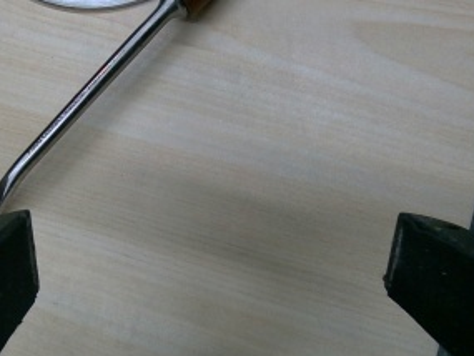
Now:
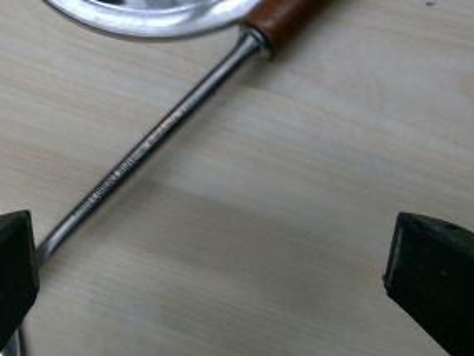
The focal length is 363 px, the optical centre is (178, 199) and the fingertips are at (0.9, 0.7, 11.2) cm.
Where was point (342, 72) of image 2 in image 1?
[255, 27]
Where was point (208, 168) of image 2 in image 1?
[146, 114]
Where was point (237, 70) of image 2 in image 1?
[159, 26]
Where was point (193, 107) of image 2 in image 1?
[124, 57]
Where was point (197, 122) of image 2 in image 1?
[135, 77]
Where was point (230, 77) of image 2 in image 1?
[154, 32]
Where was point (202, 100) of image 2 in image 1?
[131, 52]
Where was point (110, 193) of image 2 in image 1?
[58, 133]
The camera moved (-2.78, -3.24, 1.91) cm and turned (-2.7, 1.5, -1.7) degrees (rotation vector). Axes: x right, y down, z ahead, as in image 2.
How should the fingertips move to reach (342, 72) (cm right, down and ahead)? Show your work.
Match in image 1: (255, 27)
Lens distortion: small
Corrected for the turn = (255, 27) rotated by (2.7, -1.5, 1.7) degrees = (252, 9)
Parallax in x = 252 - 342 = -90 px
Pixels from centre = 252 - 178 = 74 px
Depth = (focal length · move right - pixels from centre · move ahead) / parallax = (363 · (-2.78) - 74 · 1.91) / (-90) = (-1009.14 - 141.34) / (-90) = -1150.48 / (-90) = 12.8 cm
Right of the camera = (x - centre x) · depth / focal length = (342 - 178) · 12.8 / 363 = 5.8 cm
Down from the camera = (y - centre y) · depth / focal length = (72 - 199) · 12.8 / 363 = -4.5 cm
From the fingertips = (right, down, depth) - fingertips = (5.8, -4.5, 12.8) - (0.9, 0.7, 11.2) = (4.9, -5.2, 1.6) cm
Would the fingertips close on that exact spot? no
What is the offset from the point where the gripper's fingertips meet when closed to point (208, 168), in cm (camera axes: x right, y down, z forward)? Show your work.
Match in image 1: (146, 114)
Lens distortion: small
Corrected for the turn = (146, 114) rotated by (2.7, -1.5, 1.7) degrees = (139, 94)
Parallax in y = 94 - 168 = -74 px
Pixels from centre = 94 - 199 = -105 px
Depth = (focal length · move down - pixels from centre · move ahead) / parallax = (363 · (-3.24) - (-105) · 1.91) / (-74) = (-1176.12 - (-200.55)) / (-74) = -975.57 / (-74) = 13.2 cm
Right of the camera = (x - centre x) · depth / focal length = (208 - 178) · 13.2 / 363 = 1.1 cm
Down from the camera = (y - centre y) · depth / focal length = (168 - 199) · 13.2 / 363 = -1.1 cm
From the fingertips = (right, down, depth) - fingertips = (1.1, -1.1, 13.2) - (0.9, 0.7, 11.2) = (0.2, -1.8, 2.0) cm
Would the fingertips close on that exact spot? no
